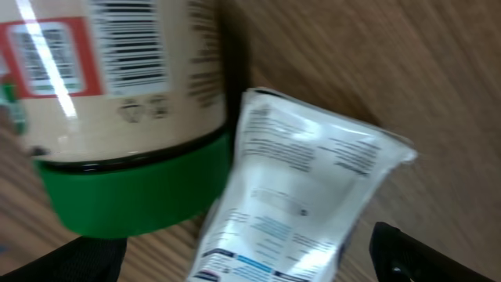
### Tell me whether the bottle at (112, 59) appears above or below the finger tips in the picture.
above

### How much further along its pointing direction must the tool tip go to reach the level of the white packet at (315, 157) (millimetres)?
approximately 28 mm

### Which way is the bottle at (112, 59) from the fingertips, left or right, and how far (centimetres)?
left 3.4 cm

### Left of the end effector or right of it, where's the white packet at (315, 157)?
right

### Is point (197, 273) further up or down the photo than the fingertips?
down

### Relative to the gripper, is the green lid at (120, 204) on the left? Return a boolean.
true

